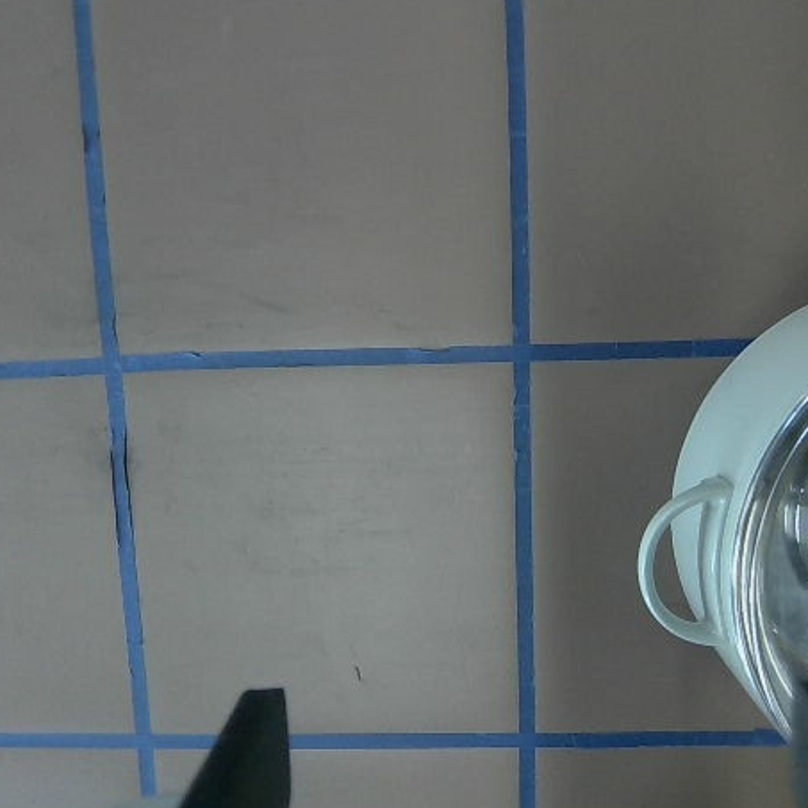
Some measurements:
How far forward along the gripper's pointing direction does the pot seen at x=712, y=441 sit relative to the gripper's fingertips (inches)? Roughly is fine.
About 9 inches.
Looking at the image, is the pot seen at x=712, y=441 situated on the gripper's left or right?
Right!
